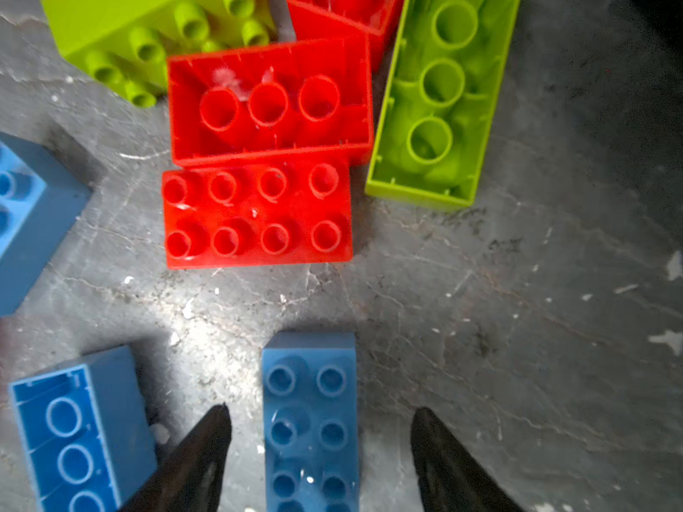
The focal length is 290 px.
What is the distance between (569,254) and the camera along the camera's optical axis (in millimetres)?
109

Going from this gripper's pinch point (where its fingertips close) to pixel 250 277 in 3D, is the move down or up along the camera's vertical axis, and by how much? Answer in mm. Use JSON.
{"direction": "up", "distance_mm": 42}

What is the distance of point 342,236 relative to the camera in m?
0.092

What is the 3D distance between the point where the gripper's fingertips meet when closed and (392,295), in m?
0.048

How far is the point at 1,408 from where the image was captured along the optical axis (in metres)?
0.118

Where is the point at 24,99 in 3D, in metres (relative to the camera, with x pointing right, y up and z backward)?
(-0.136, 0.063, -0.113)

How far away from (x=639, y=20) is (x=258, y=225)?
0.145m

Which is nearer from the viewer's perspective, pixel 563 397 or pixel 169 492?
pixel 169 492

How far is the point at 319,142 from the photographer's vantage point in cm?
9.7

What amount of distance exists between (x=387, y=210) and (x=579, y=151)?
0.070m

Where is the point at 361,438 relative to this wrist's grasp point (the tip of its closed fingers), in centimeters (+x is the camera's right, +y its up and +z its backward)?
(1.5, -1.7, -1.9)

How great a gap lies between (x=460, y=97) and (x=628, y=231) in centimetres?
7.7

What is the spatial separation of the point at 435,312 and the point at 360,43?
0.088m

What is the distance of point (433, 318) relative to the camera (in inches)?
4.37

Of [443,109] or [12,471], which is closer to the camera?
[443,109]

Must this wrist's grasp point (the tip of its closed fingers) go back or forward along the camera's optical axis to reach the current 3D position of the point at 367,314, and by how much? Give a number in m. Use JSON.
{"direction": "forward", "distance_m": 0.018}

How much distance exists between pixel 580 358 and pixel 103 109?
0.678 ft

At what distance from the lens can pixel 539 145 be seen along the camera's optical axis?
10.8cm

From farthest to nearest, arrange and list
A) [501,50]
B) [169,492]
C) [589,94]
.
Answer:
1. [589,94]
2. [501,50]
3. [169,492]

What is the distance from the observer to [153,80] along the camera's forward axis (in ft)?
0.330

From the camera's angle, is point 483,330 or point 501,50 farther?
point 483,330

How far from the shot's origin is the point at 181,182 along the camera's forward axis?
8.8cm

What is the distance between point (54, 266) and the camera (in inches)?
4.53

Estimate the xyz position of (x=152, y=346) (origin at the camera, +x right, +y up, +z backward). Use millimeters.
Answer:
(-79, -35, -114)

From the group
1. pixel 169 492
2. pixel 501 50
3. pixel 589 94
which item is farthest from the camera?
pixel 589 94

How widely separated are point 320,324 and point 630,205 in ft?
0.384

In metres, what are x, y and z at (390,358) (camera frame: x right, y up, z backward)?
(0.018, -0.037, -0.112)
